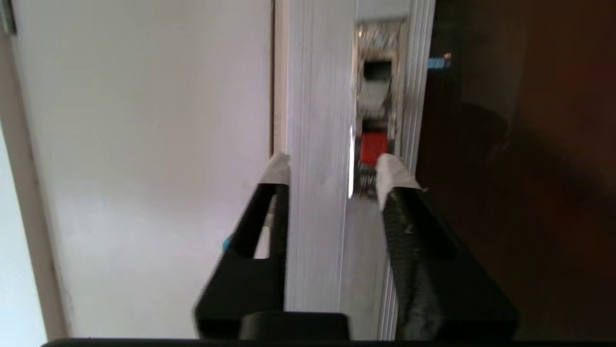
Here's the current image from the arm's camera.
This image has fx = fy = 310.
The distance from the camera to point (271,125) is 16.7 inches.
